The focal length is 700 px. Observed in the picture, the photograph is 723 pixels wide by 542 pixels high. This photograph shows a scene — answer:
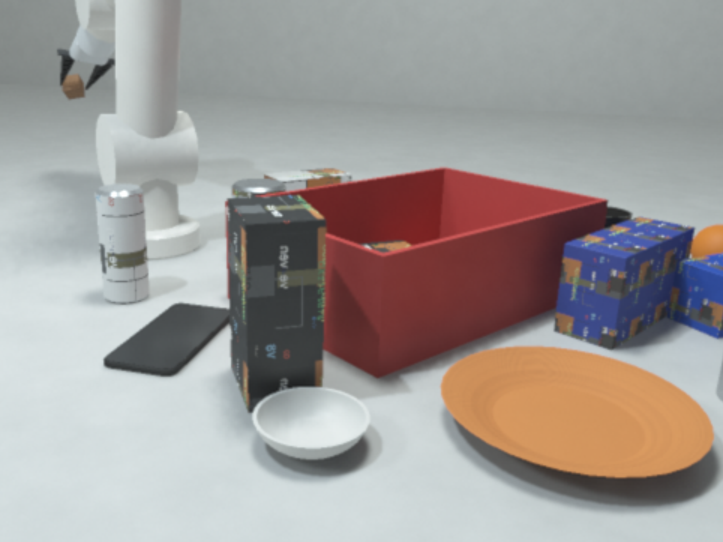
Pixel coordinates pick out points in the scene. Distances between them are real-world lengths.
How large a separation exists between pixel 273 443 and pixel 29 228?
0.77 m

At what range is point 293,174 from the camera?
1.16m

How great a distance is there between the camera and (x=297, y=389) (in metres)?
0.58

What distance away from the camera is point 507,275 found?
2.506ft

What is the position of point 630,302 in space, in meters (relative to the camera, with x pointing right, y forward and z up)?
(0.278, 0.747, -0.032)

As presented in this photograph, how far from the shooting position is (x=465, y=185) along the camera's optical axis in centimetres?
101.7

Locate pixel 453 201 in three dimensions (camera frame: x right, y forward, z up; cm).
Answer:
(13.5, 103.9, 10.1)

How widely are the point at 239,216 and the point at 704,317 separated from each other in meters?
0.53

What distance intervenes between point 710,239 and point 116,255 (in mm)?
764

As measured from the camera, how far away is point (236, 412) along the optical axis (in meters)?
0.59

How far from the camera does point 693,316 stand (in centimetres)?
80.4

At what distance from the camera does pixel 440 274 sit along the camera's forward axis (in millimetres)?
684

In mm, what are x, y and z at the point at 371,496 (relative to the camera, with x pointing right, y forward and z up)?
(7, 494, -157)

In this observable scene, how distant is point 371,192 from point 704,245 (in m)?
0.45

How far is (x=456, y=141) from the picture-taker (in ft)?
6.98

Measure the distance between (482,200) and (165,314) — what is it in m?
0.47

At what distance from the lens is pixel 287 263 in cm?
55.9
